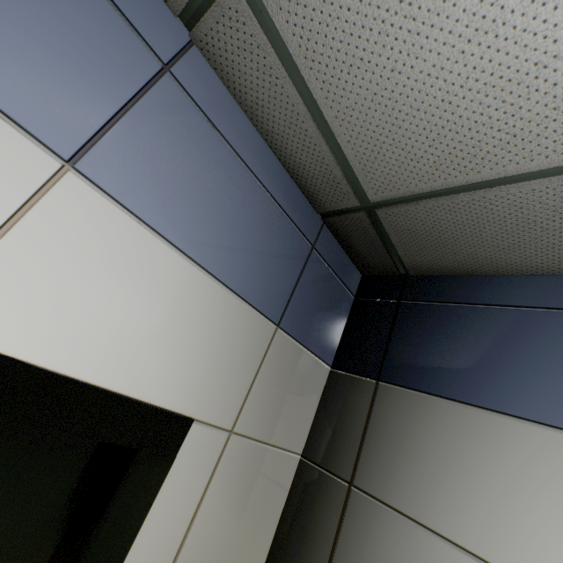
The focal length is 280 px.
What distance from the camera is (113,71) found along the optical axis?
87cm

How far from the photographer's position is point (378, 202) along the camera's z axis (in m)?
1.38

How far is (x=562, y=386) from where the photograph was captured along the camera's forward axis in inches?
42.7

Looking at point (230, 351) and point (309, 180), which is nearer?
point (230, 351)

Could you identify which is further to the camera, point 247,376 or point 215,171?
point 247,376

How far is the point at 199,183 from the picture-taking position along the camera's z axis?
1.08m

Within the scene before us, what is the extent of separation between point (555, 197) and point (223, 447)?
1.58 meters

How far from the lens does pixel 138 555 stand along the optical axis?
935 mm

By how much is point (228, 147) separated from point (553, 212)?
1.29 meters

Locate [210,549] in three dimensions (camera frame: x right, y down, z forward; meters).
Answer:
(-0.28, 1.08, 1.13)

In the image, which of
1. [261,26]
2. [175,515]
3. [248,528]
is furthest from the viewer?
[248,528]

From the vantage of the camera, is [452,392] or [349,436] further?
[349,436]

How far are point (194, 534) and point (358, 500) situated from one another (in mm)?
703

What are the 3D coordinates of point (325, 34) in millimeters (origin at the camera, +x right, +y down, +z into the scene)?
(137, -761, 868)

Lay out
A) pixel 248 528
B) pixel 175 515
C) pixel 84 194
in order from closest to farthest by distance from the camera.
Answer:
pixel 84 194
pixel 175 515
pixel 248 528

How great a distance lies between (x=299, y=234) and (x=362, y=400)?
95cm

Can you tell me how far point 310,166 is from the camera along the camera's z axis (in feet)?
4.38

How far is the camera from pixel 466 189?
113 cm

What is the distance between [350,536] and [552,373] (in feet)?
3.52

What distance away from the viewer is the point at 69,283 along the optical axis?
0.79m

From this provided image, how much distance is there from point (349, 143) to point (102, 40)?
2.91ft

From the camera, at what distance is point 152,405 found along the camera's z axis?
93 cm

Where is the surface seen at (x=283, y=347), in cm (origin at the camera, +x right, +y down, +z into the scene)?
(1, 33, 142)
